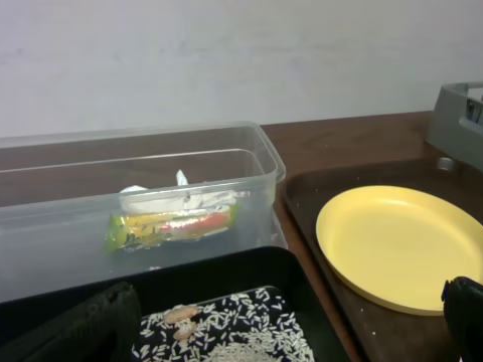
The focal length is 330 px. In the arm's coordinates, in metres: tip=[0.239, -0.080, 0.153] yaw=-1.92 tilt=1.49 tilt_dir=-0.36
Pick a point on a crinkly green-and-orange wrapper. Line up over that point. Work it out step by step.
Crinkly green-and-orange wrapper: pixel (140, 230)
Going straight down, the gripper lands: below the picture
Offset right in the picture ≈ -0.110 m
Offset up in the picture ≈ 0.136 m
Picture right, in the arm's axes = (cos(yaw), sin(yaw)) = (cos(-1.92), sin(-1.92)) = (-0.342, -0.940)
Picture up, in the arm's axes = (-sin(yaw), cos(yaw)) = (0.940, -0.342)
Move = offset right × picture right + offset up × picture up = -0.110 × (-0.342, -0.940) + 0.136 × (0.940, -0.342) = (0.165, 0.057) m
Target = tip + move = (0.239, -0.080) + (0.165, 0.057) = (0.404, -0.023) m
Length of the move = √(0.165² + 0.057²) = 0.175 m
Lined up before moving (within 0.02 m)? 0.175 ≥ 0.02, so no
